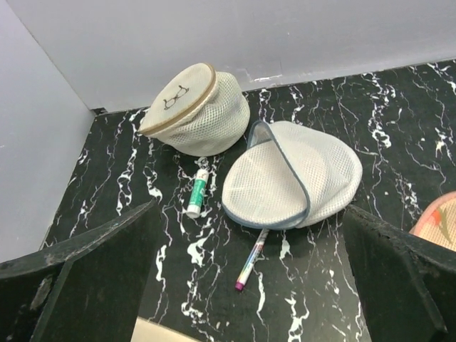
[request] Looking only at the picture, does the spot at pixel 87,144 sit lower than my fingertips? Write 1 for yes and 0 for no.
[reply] 0
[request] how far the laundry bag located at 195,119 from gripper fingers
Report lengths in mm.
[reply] 358 millimeters
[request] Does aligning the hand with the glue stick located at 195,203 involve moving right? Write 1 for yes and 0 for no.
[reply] 0
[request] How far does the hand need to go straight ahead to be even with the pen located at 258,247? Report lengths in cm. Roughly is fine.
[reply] 11 centimeters
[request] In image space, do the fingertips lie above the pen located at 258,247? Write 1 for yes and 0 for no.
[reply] 1
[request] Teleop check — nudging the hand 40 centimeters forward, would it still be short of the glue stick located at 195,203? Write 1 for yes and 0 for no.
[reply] 0
